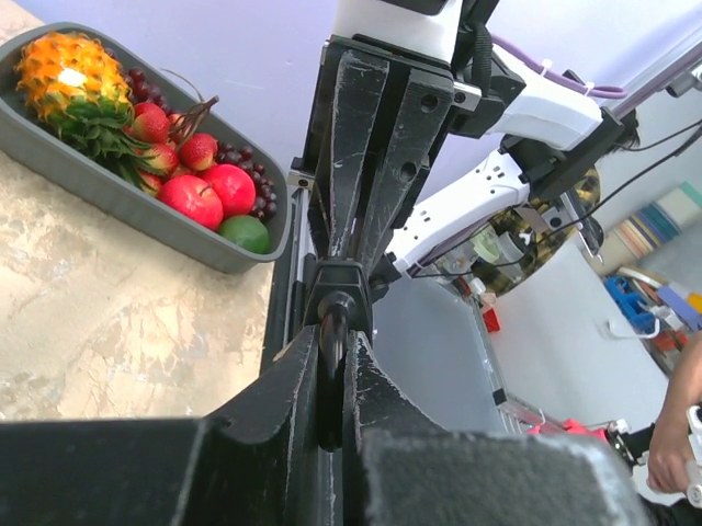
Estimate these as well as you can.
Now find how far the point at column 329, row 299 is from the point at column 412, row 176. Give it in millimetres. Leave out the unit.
93
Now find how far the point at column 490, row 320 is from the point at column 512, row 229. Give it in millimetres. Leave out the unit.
1759
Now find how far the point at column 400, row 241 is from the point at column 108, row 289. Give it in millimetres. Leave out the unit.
331
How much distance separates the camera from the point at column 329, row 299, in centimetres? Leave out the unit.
15
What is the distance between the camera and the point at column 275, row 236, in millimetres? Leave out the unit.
588
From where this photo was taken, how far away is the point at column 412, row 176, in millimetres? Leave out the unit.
211
